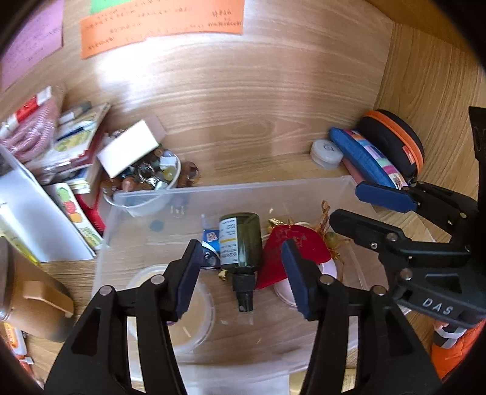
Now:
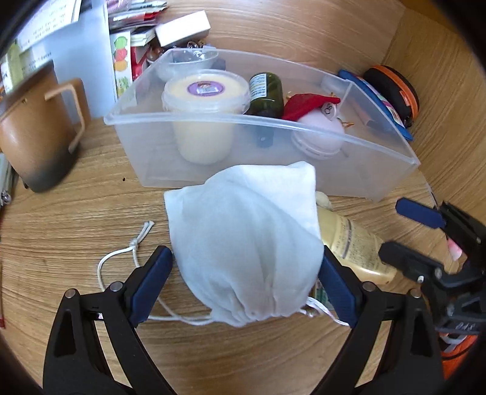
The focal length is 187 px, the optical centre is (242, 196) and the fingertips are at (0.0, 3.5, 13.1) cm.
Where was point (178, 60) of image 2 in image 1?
[133, 203]
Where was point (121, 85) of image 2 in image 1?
[86, 233]
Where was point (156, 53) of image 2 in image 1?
[109, 185]
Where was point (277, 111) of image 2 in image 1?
[255, 260]
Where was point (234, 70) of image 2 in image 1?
[199, 206]
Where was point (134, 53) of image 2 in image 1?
[83, 201]
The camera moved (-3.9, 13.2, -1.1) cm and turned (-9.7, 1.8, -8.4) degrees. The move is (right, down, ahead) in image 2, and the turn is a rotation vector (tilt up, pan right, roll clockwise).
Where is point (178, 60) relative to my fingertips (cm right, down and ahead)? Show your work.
In image 1: (133, 203)
Lens distortion: too large to triangulate
Depth ≈ 17.8 cm
Right of the camera ≈ -8.1 cm
Down from the camera ≈ -17.0 cm
From the fingertips = (right, down, depth) − fingertips = (-8.1, -17.0, 17.8) − (0.0, 3.5, 13.1) = (-8.1, -20.5, 4.7) cm
Would the fingertips close on that exact spot? no
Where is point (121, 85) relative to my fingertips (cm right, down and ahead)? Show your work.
In image 1: (86, 233)
Lens distortion: too large to triangulate
Depth ≈ 16.9 cm
Right of the camera ≈ -15.5 cm
Down from the camera ≈ -14.3 cm
From the fingertips = (right, down, depth) − fingertips = (-15.5, -14.3, 16.9) − (0.0, 3.5, 13.1) = (-15.5, -17.8, 3.8) cm
Would the fingertips close on that exact spot? no
